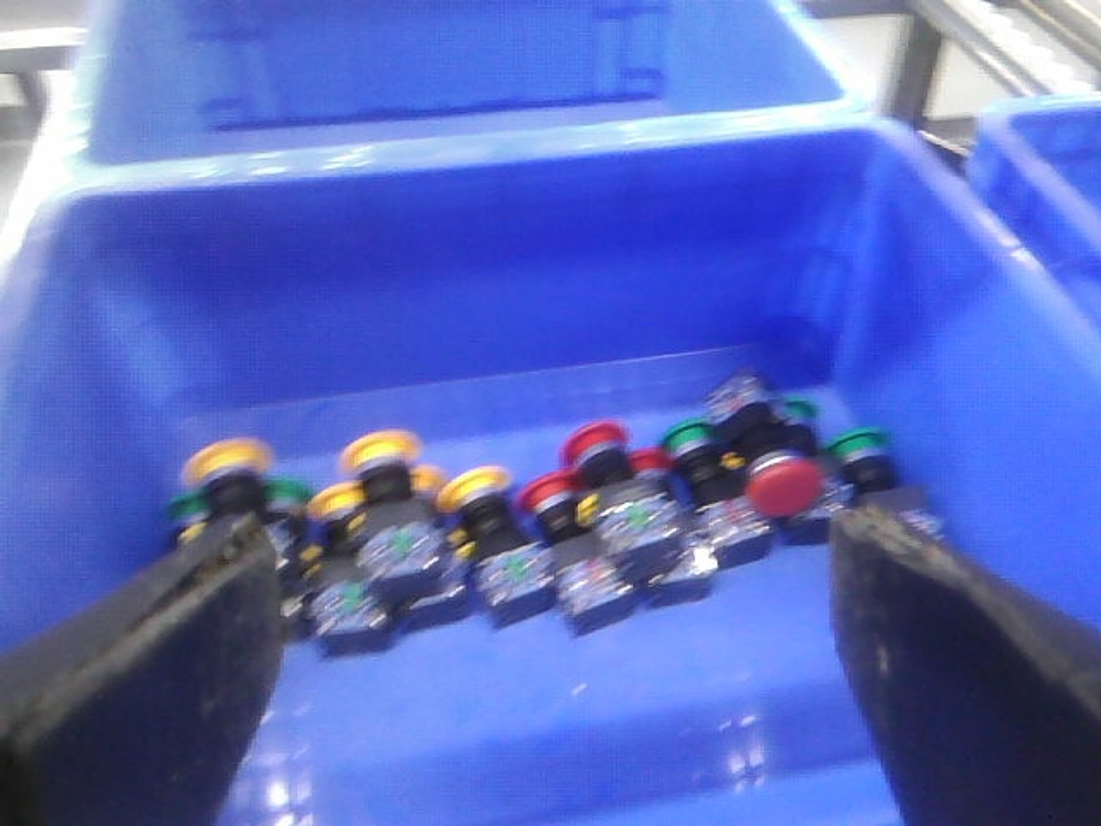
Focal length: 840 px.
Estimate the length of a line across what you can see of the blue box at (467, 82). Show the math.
Real size ≈ 41.6 cm
Edges: (81, 82), (850, 82)
Size in pixels = 850 - 81 = 769 px
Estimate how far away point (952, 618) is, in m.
0.080
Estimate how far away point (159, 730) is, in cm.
7.8
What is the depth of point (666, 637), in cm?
41.7
